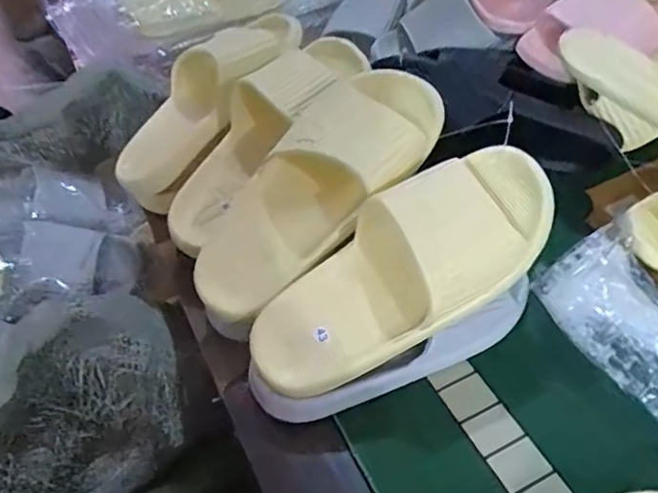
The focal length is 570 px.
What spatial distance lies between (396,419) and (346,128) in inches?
9.18

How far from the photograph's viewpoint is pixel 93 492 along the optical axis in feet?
1.731

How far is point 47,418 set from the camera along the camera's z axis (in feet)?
1.744

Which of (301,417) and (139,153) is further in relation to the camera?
(139,153)

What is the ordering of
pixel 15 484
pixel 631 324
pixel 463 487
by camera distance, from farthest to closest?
pixel 15 484 → pixel 631 324 → pixel 463 487

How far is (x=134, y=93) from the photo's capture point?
76.0 centimetres

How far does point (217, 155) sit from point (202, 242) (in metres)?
0.089

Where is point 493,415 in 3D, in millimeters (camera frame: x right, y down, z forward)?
(129, 132, 442)

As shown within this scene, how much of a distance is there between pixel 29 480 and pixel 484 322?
42.6 centimetres

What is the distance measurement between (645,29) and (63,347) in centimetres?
73.8

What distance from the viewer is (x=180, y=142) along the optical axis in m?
0.605

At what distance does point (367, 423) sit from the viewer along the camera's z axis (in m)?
0.438

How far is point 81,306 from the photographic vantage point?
55.9 cm

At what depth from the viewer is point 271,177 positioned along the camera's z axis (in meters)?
0.493

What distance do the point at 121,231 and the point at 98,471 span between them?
12.07 inches

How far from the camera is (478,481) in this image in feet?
1.340

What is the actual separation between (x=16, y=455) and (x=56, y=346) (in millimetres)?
101

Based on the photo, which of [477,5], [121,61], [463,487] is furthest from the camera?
[121,61]

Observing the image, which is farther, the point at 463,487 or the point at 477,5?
the point at 477,5

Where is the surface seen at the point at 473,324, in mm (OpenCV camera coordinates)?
(113, 62, 444)

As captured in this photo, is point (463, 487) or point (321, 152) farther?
point (321, 152)

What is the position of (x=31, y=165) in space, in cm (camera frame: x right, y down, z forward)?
(-39.9, -10.9, 75.2)

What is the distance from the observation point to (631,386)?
1.402ft
